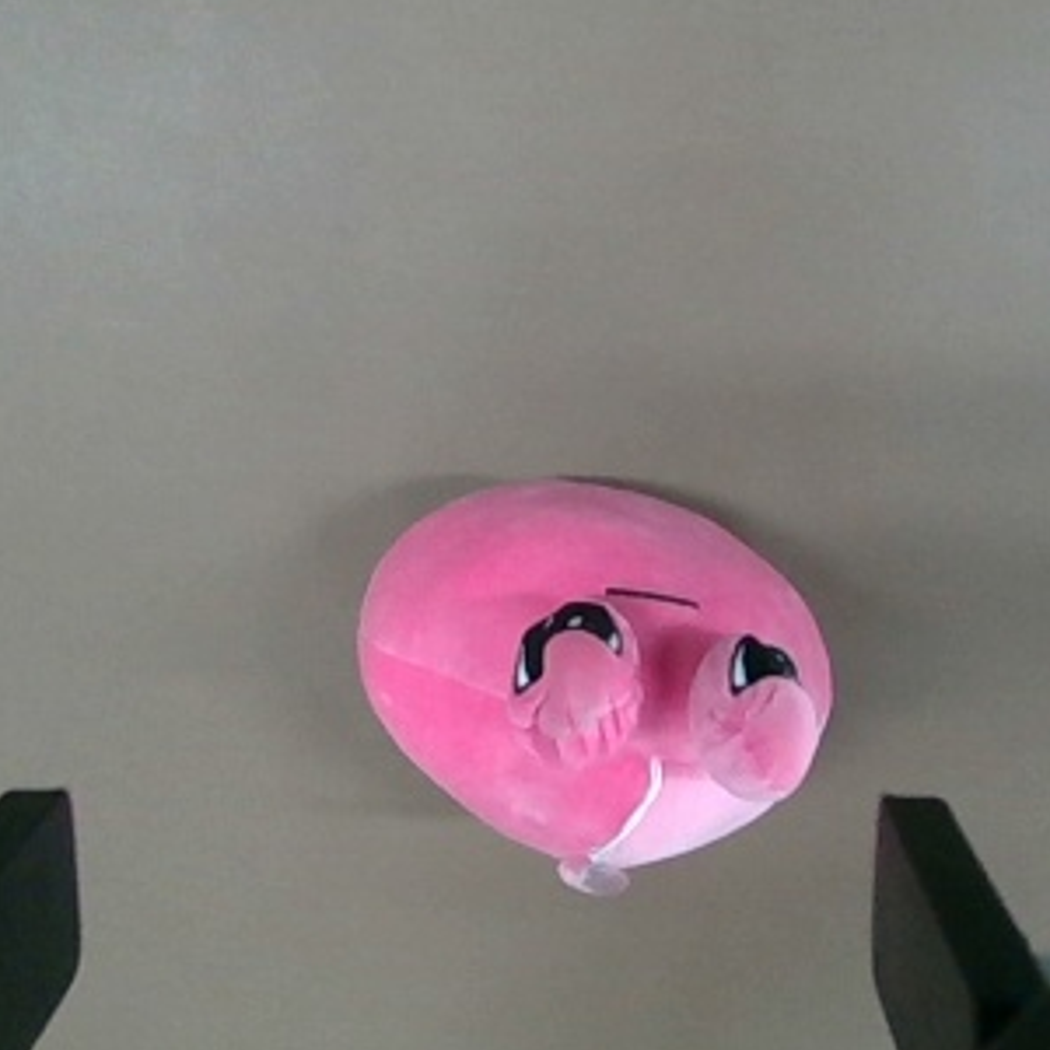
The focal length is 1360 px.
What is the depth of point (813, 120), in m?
0.612
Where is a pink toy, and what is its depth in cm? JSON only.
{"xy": [600, 673], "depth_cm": 43.6}
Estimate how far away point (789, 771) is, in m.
0.445
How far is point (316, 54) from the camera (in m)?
0.597
